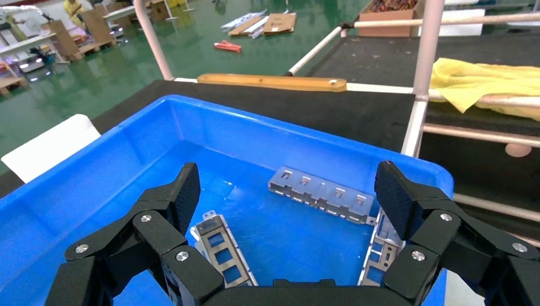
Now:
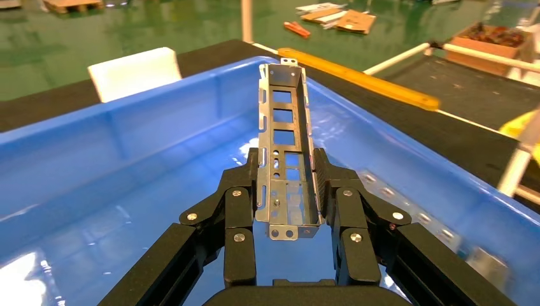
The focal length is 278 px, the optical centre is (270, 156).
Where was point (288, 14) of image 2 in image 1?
[216, 35]
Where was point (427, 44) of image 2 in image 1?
[339, 28]
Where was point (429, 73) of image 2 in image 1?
[349, 52]
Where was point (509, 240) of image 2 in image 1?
hidden
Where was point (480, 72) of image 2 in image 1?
[392, 38]
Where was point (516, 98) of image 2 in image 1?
hidden
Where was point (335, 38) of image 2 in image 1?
[267, 43]
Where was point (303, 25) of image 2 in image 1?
[232, 41]
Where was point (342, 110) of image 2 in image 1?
[245, 122]
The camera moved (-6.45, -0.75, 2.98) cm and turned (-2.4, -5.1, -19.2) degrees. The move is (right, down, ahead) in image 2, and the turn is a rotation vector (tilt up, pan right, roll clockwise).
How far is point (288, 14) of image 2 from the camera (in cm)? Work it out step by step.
Match in image 1: (216, 35)
Lens distortion: small
Corrected for the turn = (216, 35) rotated by (2.4, 5.1, 19.2) degrees = (285, 15)
Parallax in x = 285 - 288 = -3 px, too small to triangulate
Depth by eye ≈ 500.0 cm
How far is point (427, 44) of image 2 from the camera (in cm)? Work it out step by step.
Match in image 1: (339, 28)
Lens distortion: small
Corrected for the turn = (339, 28) rotated by (2.4, 5.1, 19.2) degrees = (410, 45)
Parallax in x = 410 - 427 = -17 px
Pixels from centre = 410 - 270 = 140 px
Depth = (focal length * move right - pixels from centre * move ahead) / parallax = (278 * (-6.45) - 140 * 2.98) / (-17) = (-1793.1 - 417.2) / (-17) = -2210.3 / (-17) = 130.0 cm
